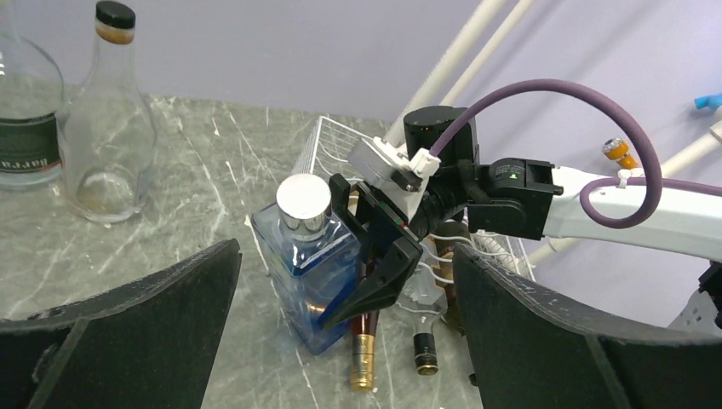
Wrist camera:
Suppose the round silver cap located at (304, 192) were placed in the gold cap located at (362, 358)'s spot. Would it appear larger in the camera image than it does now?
no
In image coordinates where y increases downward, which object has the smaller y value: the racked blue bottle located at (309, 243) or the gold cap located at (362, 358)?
the racked blue bottle
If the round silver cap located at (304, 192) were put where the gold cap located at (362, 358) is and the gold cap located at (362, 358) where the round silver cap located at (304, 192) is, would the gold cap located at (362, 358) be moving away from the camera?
no
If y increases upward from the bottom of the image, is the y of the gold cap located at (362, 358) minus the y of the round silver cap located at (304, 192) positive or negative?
negative
